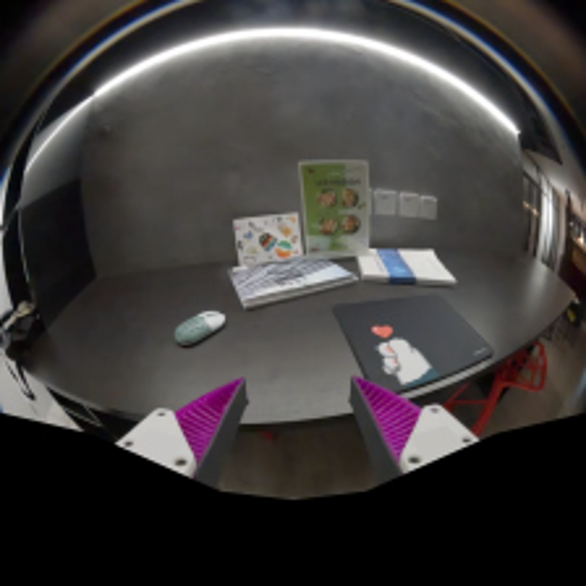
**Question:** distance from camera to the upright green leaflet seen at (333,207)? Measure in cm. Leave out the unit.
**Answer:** 65.3

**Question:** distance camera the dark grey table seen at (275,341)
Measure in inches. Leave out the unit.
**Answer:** 15.6

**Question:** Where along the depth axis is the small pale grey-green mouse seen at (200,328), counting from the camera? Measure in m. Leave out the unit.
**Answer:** 0.400

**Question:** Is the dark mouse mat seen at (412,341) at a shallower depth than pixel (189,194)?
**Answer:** yep

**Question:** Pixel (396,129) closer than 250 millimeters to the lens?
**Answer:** nope

